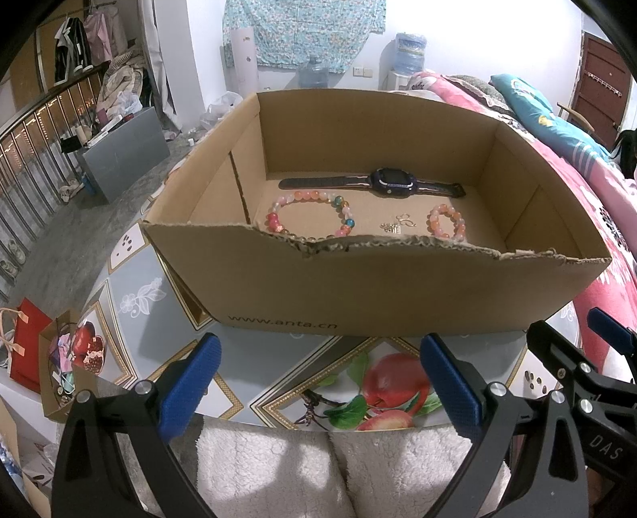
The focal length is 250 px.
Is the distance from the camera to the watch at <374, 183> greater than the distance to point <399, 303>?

yes

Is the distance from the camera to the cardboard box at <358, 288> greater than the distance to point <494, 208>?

no

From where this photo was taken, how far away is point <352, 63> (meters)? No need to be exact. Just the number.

1.61

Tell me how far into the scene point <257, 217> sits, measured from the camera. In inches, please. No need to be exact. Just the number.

10

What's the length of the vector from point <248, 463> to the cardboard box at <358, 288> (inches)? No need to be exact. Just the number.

6

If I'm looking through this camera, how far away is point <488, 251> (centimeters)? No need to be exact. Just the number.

9

